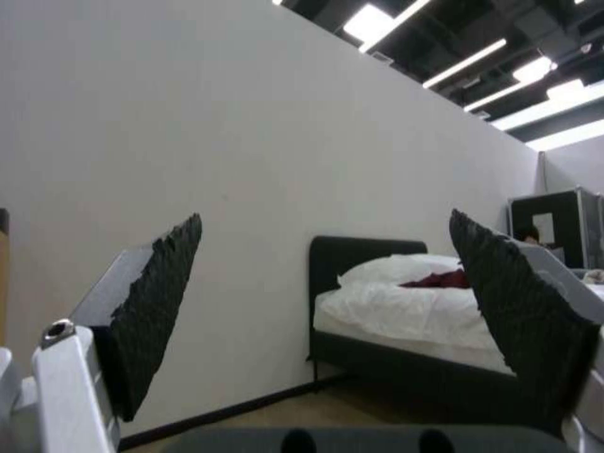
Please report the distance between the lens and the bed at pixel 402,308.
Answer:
1.55 metres
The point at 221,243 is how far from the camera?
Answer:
1.81 metres
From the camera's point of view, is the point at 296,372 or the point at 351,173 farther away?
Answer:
the point at 351,173
